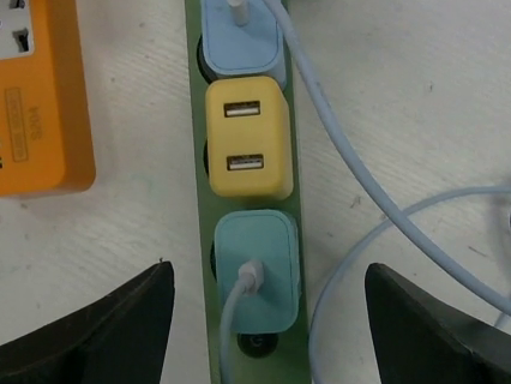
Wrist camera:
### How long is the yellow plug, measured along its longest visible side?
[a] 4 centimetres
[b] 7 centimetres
[a] 4 centimetres

